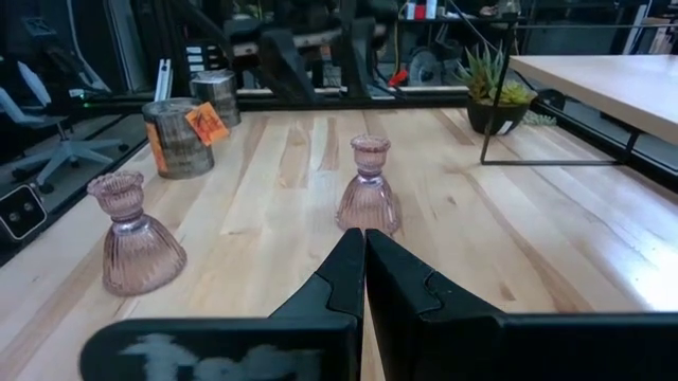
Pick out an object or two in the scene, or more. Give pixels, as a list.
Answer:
- squat silvery glass cup (184,134)

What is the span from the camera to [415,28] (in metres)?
3.77

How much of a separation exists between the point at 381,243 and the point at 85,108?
85.4cm

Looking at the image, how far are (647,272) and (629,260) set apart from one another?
0.01 meters

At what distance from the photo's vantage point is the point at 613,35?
13.766 feet

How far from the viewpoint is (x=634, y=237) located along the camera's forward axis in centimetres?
33.8

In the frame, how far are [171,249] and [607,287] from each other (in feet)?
1.22

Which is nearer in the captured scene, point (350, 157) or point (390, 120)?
point (350, 157)

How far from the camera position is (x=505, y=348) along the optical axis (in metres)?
0.04

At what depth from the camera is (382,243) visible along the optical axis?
92 mm

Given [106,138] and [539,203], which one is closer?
[539,203]

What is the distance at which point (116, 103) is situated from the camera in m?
0.72

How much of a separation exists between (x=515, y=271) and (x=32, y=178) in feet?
9.64

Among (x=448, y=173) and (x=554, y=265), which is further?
(x=448, y=173)

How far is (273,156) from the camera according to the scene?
525mm

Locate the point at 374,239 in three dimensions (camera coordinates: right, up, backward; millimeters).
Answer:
(10, -14, -96)

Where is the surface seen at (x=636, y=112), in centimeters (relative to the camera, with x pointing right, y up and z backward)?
(20.4, 5.1, -23.2)

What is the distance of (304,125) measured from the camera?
0.65 meters
